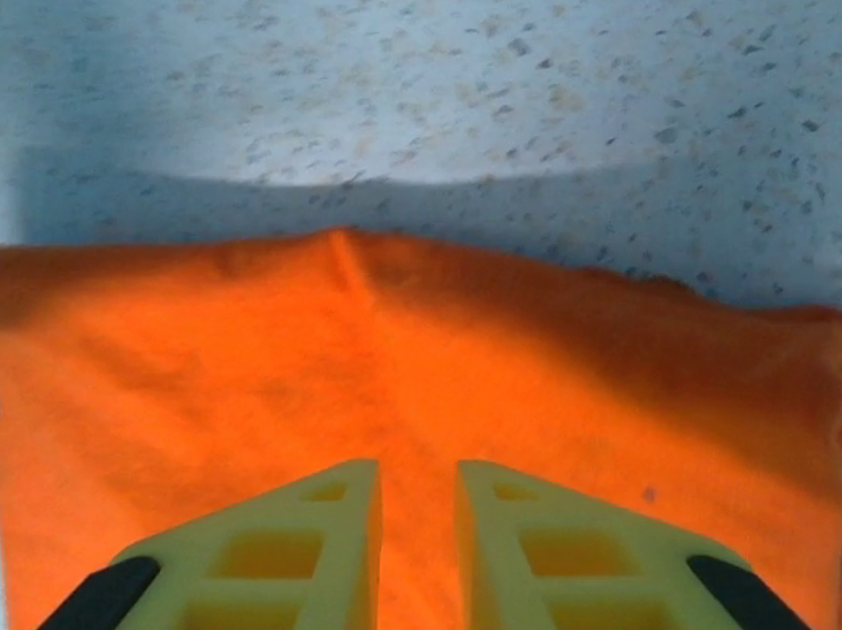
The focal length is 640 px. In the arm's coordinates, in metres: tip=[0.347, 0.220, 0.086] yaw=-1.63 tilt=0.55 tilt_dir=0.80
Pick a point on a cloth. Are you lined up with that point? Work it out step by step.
Cloth: at (173, 382)
Going straight down, the gripper lands at: (514, 389)
Gap right in the picture ≈ -0.102 m
Gap up in the picture ≈ -0.011 m
Picture right, in the arm's axes = (cos(yaw), sin(yaw)) = (cos(-1.63), sin(-1.63)) = (-0.059, -0.998)
Picture up, in the arm's axes = (-sin(yaw), cos(yaw)) = (0.998, -0.059)
Move = gap right × picture right + gap up × picture up = -0.102 × (-0.059, -0.998) + (-0.011) × (0.998, -0.059) = (-0.005, 0.102) m
Target = tip + move = (0.347, 0.220) + (-0.005, 0.102) = (0.342, 0.322) m
Distance to move = √((-0.005)² + 0.102²) = 0.102 m
Lined up (within 0.02 m)? 0.102 ≥ 0.02, so no
